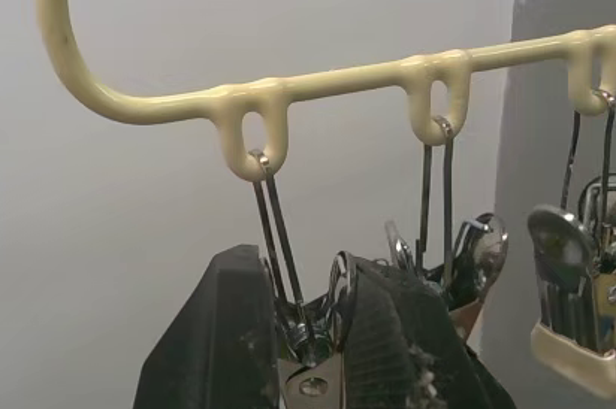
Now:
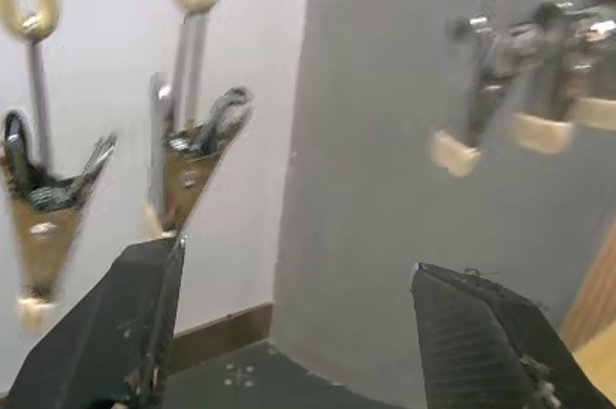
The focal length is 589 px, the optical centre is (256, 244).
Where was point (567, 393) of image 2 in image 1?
on the gripper
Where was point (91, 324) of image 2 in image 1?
on the gripper
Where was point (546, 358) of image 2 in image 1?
on the gripper
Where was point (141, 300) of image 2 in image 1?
on the gripper
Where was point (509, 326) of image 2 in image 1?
on the gripper
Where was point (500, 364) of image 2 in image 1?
on the gripper
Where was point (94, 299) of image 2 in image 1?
on the gripper
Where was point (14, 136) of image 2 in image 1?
moved
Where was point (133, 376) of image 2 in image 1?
on the gripper
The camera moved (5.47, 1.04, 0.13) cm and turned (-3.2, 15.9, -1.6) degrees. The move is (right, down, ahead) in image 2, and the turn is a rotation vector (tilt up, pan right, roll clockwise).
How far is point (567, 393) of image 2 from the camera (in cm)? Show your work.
Same point in image 1: it moves with the camera, so can't triangulate
Depth ≈ 6.7 cm
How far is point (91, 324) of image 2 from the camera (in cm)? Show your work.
Same point in image 1: it moves with the camera, so can't triangulate
Depth ≈ 7.2 cm
